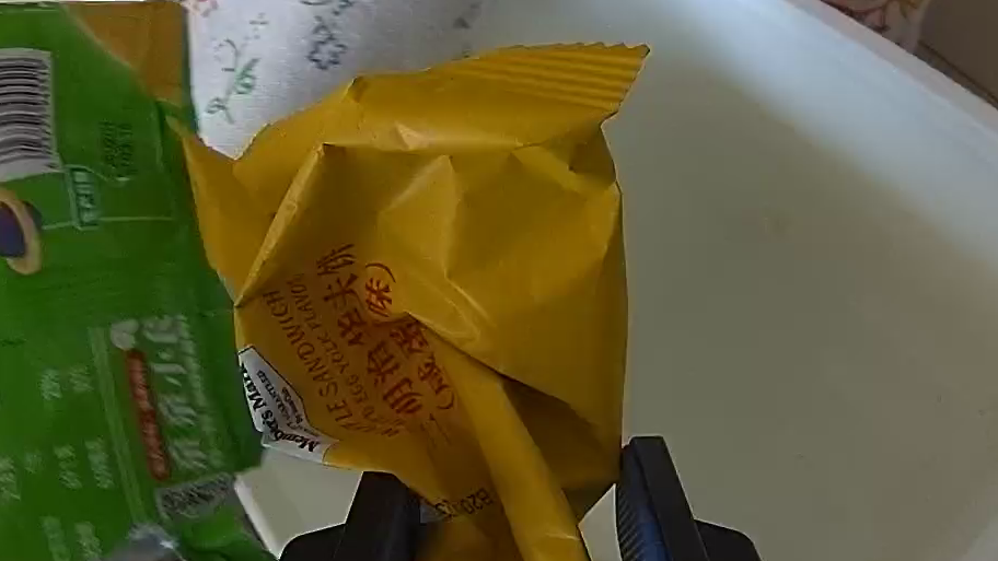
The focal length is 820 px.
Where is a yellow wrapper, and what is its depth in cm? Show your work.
Pixel: (414, 245)
Edge pixels: (239, 343), (622, 367)
Apparent span = sqrt((622 - 239)^2 + (367 - 343)^2) = 384 px
Physical span ≈ 4.6 cm
Depth = focal length * physical span / apparent span = 820 * 4.6 / 384 = 9.8 cm
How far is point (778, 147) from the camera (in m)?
0.225
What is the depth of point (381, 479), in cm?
9.0
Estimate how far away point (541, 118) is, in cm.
9.1
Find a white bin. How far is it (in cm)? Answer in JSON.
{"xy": [918, 369], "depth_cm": 19.3}
